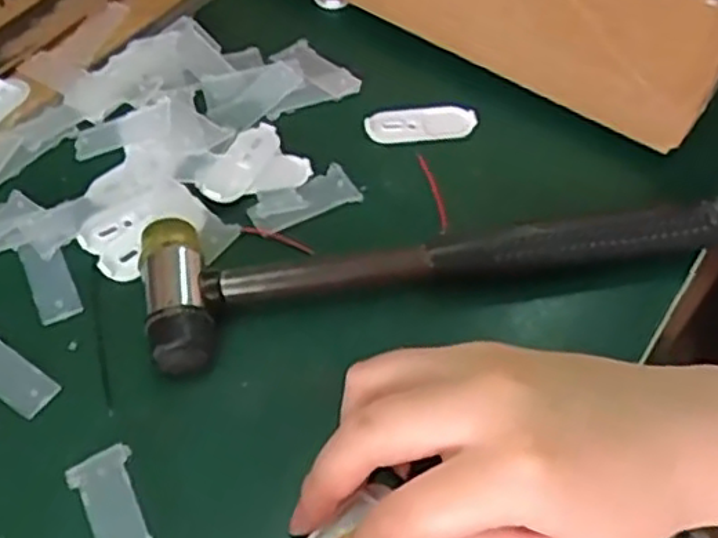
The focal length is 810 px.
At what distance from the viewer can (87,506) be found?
10.48 inches

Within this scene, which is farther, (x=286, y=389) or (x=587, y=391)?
(x=286, y=389)

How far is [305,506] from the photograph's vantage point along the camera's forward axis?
10.10 inches

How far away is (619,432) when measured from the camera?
243 mm

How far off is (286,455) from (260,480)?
0.52 inches

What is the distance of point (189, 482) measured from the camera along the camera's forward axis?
276 millimetres

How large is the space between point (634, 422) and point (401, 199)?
0.145 m

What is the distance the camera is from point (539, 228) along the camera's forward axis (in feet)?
1.051

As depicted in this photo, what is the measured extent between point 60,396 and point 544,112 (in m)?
0.248

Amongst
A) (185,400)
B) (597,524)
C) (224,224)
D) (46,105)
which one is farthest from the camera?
(46,105)

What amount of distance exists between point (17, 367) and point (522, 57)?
253 mm

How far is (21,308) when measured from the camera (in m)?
0.310

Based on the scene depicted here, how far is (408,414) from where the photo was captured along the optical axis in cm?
24.0

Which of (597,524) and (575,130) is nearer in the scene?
(597,524)

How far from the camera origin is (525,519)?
23.0 centimetres

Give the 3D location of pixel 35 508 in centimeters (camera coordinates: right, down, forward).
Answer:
(-10.9, 8.1, 26.7)

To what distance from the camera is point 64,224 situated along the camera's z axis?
32.9 cm

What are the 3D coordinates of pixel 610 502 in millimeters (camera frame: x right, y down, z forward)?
(72, 67, 236)

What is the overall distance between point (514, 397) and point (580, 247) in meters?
0.104

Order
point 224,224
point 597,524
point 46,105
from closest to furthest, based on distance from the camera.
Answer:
point 597,524, point 224,224, point 46,105

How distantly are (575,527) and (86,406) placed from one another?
171 millimetres

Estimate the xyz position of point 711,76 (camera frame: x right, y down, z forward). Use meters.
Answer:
(0.138, -0.076, 0.327)
